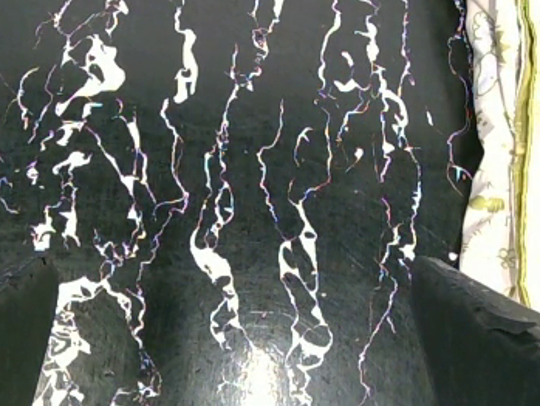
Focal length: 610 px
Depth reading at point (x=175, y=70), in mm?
The camera is 386 millimeters from point (x=175, y=70).
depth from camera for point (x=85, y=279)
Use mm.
It's 345 millimeters away.
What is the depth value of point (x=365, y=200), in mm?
The depth is 394 millimeters.
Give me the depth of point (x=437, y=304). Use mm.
That's 134 millimeters.
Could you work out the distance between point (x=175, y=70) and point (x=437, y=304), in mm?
Looks like 291 millimeters.
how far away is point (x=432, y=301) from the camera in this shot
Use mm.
Close to 138 millimeters.
